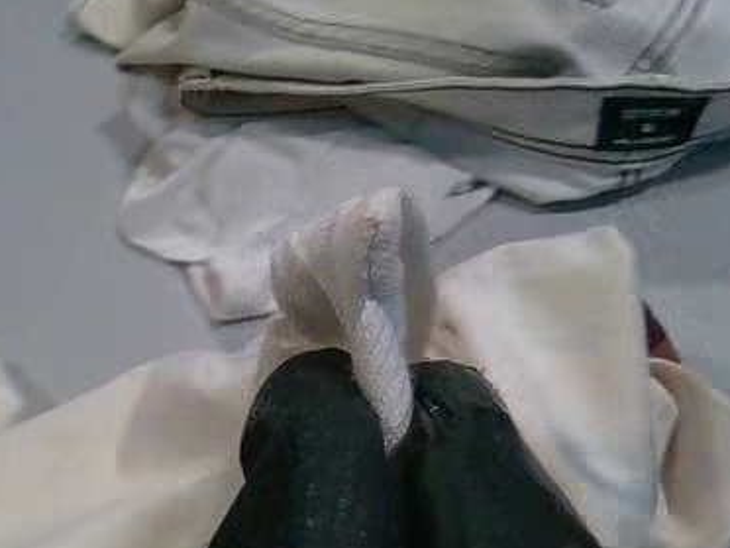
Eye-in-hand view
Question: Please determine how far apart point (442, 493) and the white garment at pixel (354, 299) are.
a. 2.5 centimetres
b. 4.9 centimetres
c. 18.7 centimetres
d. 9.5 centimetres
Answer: a. 2.5 centimetres

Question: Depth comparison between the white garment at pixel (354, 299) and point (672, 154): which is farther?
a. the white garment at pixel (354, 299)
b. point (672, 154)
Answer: b. point (672, 154)

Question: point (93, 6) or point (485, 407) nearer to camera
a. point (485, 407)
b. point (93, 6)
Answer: a. point (485, 407)

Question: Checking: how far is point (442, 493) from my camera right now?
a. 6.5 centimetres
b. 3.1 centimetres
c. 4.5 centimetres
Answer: a. 6.5 centimetres

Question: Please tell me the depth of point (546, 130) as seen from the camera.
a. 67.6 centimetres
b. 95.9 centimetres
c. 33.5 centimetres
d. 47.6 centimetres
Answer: c. 33.5 centimetres

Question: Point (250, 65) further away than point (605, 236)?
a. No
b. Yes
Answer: b. Yes

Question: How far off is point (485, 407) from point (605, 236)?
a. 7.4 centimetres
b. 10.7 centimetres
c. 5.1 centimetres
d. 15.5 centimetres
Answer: d. 15.5 centimetres

